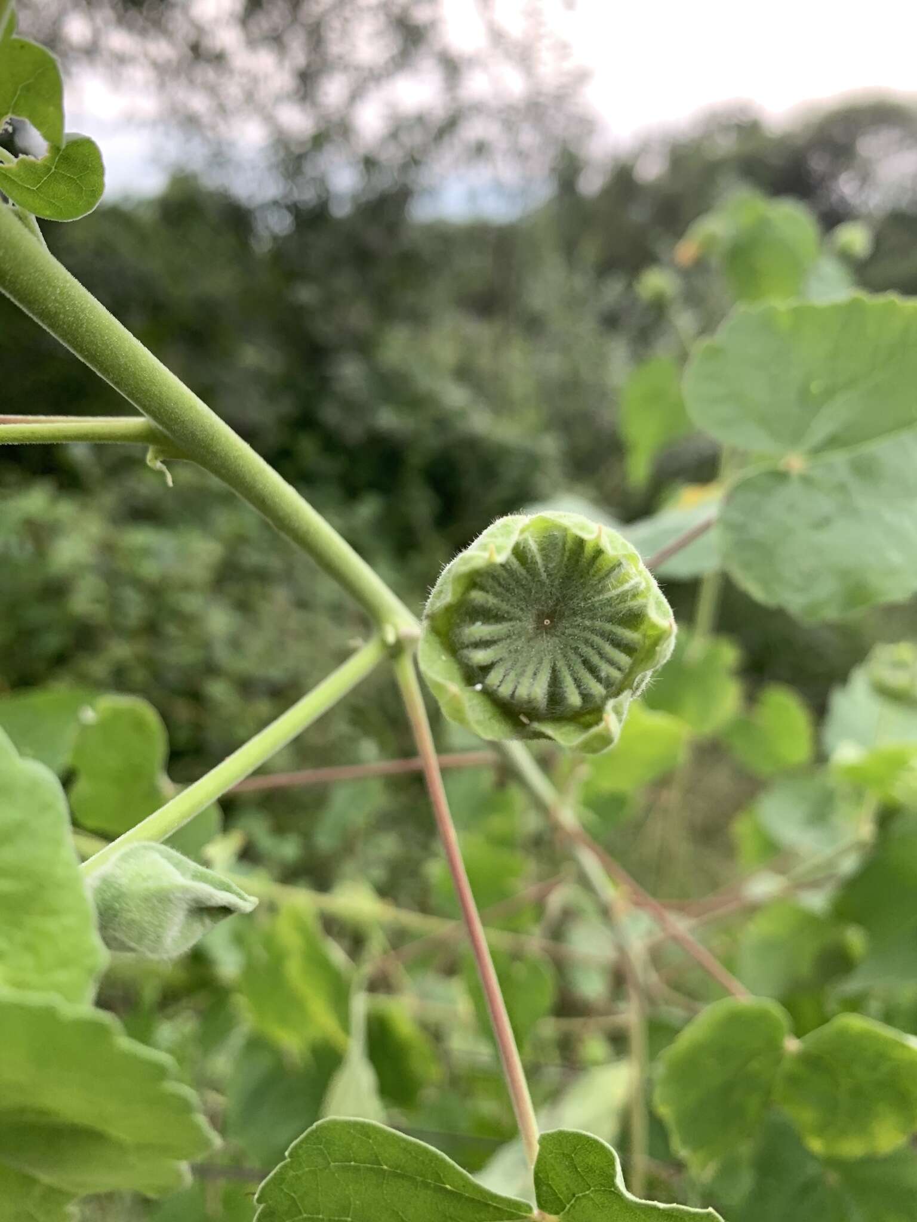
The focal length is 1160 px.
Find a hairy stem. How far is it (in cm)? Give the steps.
Pixel: (468, 907)
Endpoints: (402, 654), (535, 1160)
Size in pixels = √((535 − 402)² + (1160 − 654)²) = 523 px
Actual size ≈ 4.4 cm
Distance = focal length × actual size / size in pixels = 1160 × 4.4 / 523 = 9.8 cm
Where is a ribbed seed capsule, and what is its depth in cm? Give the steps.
Pixel: (545, 630)
Endpoints: (423, 670), (660, 594)
Size in pixels = √((660 − 423)² + (670 − 594)²) = 249 px
Actual size ≈ 1.9 cm
Distance = focal length × actual size / size in pixels = 1160 × 1.9 / 249 = 8.9 cm
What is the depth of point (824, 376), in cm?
12.1
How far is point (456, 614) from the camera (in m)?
0.09
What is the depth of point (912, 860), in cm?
13.8
